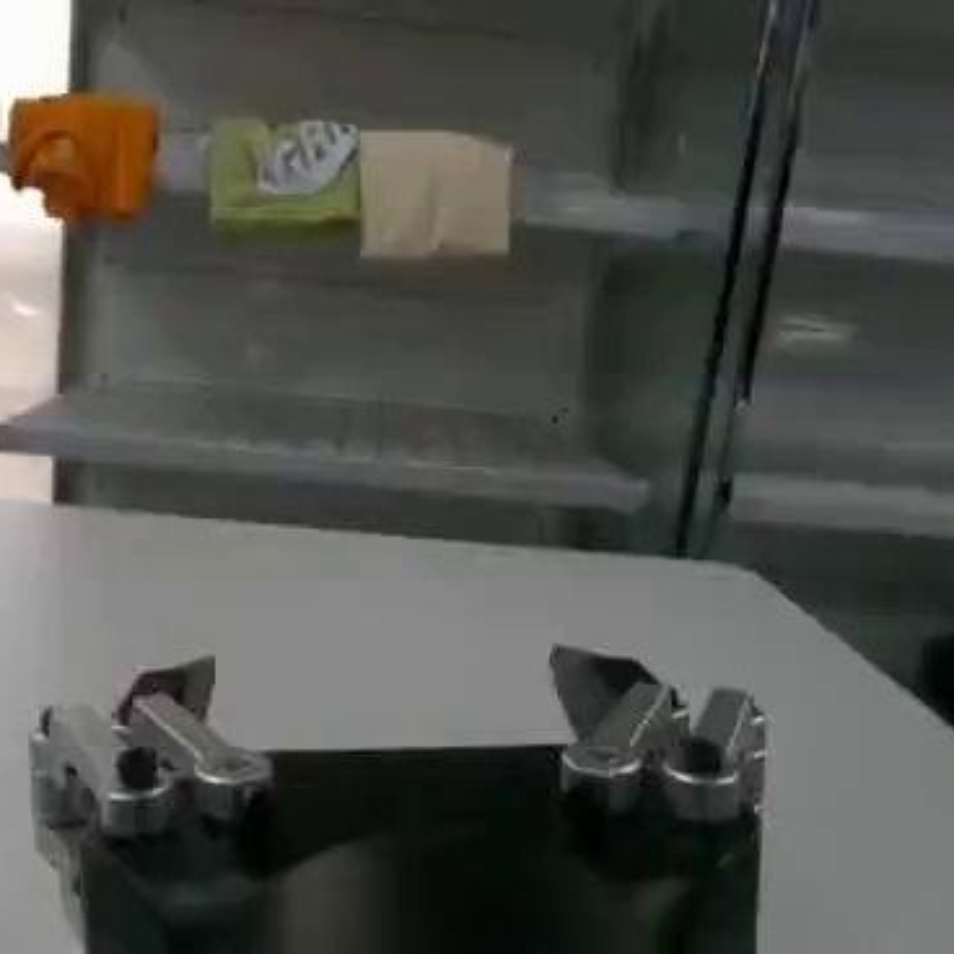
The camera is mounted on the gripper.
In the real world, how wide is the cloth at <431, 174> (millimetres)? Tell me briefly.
186 mm, roughly.

